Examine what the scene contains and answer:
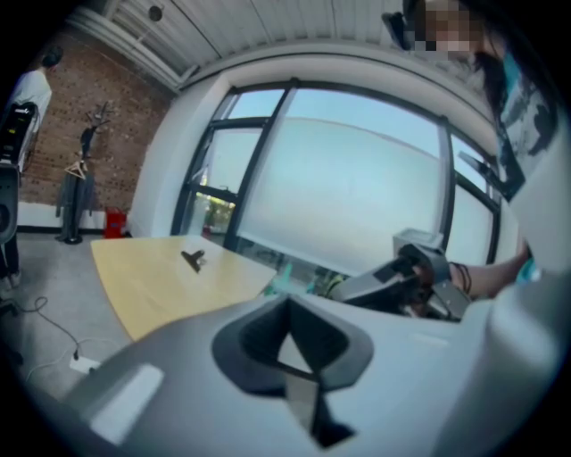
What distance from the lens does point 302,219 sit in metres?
1.15

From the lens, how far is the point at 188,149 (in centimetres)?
133.3

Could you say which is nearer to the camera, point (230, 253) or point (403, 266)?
point (403, 266)

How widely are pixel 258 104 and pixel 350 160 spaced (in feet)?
4.73

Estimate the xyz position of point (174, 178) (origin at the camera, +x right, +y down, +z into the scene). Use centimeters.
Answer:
(-137.7, -60.7, 131.1)

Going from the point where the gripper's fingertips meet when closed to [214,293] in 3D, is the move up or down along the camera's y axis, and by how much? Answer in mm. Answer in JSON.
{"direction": "down", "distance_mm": 155}

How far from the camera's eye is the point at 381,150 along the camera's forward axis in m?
0.98

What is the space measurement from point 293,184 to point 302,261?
72.0 centimetres

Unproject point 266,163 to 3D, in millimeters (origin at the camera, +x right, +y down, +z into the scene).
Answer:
(-204, -647, 1260)

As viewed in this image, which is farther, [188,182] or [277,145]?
[188,182]

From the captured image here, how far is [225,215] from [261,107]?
4.826 ft

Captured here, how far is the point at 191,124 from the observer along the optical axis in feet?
3.96

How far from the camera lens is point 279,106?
112.0cm

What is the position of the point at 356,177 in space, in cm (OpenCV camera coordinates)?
(59.8, -44.1, 103.9)

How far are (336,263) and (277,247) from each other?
1.764 feet

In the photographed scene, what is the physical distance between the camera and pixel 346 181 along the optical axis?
1.06 m

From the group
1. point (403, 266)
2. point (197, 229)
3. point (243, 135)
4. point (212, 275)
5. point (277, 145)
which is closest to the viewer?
point (403, 266)

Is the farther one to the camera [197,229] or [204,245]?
[197,229]

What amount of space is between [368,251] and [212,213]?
1.75 m

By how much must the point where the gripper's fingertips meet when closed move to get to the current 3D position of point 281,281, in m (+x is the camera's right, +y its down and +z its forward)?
(-0.058, 0.458, 1.124)

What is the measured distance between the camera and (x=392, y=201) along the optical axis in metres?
0.96

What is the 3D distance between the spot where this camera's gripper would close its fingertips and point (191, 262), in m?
0.55

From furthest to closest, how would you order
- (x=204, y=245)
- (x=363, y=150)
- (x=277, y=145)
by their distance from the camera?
1. (x=277, y=145)
2. (x=363, y=150)
3. (x=204, y=245)

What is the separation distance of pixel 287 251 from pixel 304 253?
0.493 feet

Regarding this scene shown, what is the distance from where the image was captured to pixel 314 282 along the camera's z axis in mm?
1235

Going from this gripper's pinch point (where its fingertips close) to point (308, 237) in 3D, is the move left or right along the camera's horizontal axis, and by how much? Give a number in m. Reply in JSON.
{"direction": "right", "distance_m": 0.176}

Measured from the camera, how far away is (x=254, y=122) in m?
1.22
